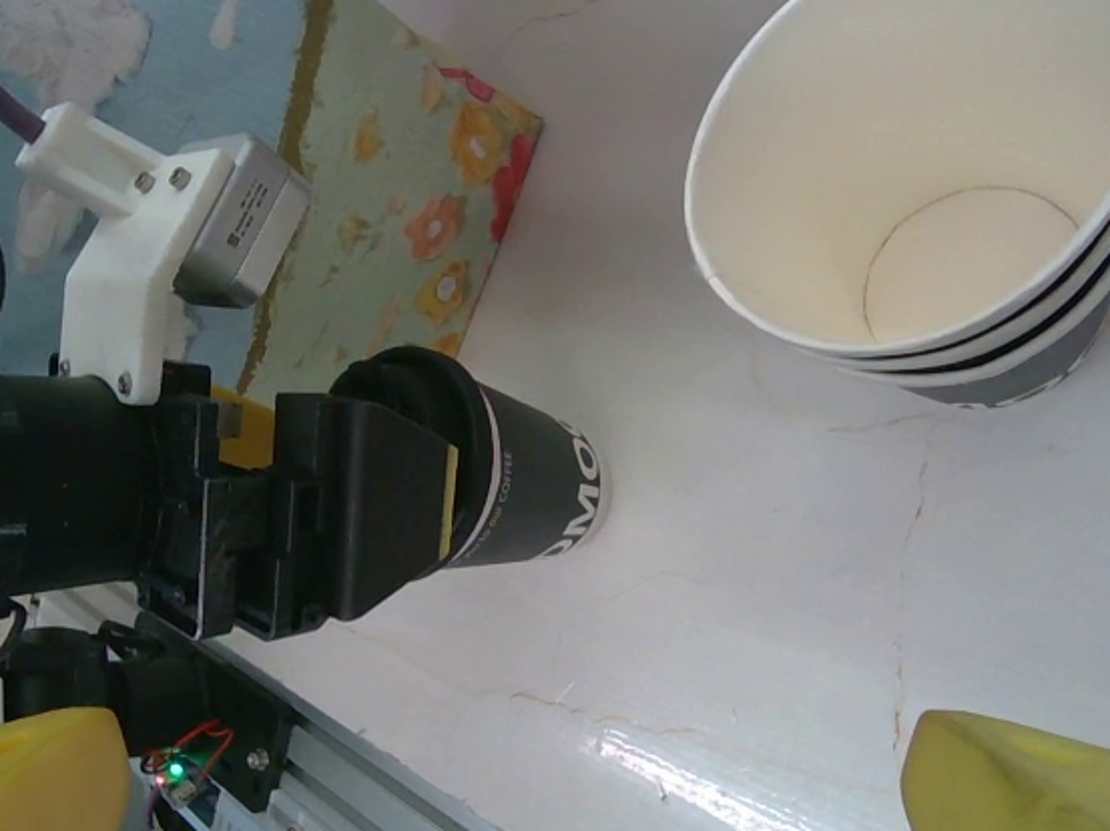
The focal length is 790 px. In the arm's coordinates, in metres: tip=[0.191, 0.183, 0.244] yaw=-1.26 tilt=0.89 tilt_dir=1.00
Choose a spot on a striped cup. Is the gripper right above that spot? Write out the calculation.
Striped cup: at (930, 187)
Where the gripper would land: (922, 657)
Gap right in the picture ≈ 0.024 m
Gap up in the picture ≈ 0.144 m
Picture right, in the arm's axes = (cos(yaw), sin(yaw)) = (cos(-1.26), sin(-1.26)) = (0.306, -0.952)
Picture up, in the arm's axes = (-sin(yaw), cos(yaw)) = (0.952, 0.306)
Move = gap right * picture right + gap up * picture up = 0.024 * (0.306, -0.952) + 0.144 * (0.952, 0.306) = (0.144, 0.021) m
Target = tip + move = (0.191, 0.183) + (0.144, 0.021) = (0.335, 0.204) m
Length of the move = sqrt(0.144^2 + 0.021^2) = 0.146 m
Lined up (within 0.02 m)? 0.146 >= 0.02, so no
